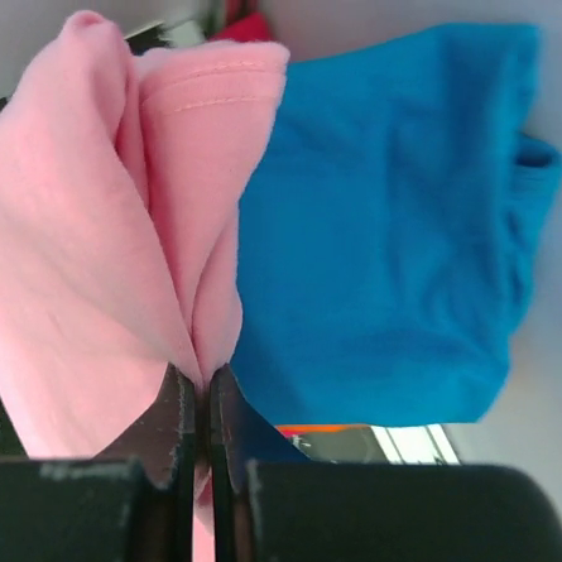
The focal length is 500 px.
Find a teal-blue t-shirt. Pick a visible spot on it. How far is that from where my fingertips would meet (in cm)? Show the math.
Where the fingertips would meet: at (203, 373), depth ≈ 14.9 cm
Teal-blue t-shirt: at (383, 227), depth ≈ 24.6 cm
Ahead = object depth − fingertip depth = 24.6 − 14.9 = 9.7 cm
Right of the fingertips ≈ 8.8 cm
Down from the fingertips ≈ -5.9 cm
Straight-line distance = √(ahead² + right² + down²) = √(9.7² + 8.8² + (-5.9)²) = 14.4 cm
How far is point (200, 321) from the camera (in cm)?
13.4
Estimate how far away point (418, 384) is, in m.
0.260
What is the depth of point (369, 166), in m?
0.236
